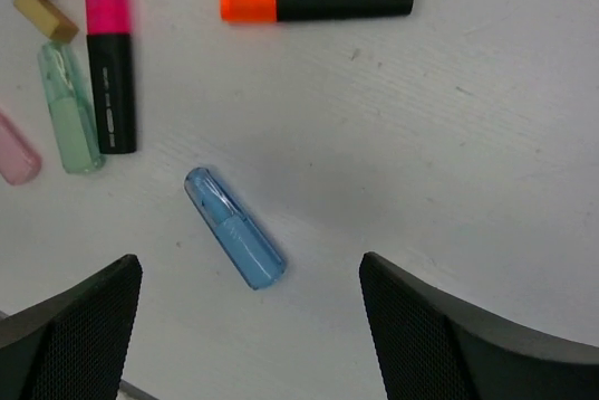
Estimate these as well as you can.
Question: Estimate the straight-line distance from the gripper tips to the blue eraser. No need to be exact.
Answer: 12 centimeters

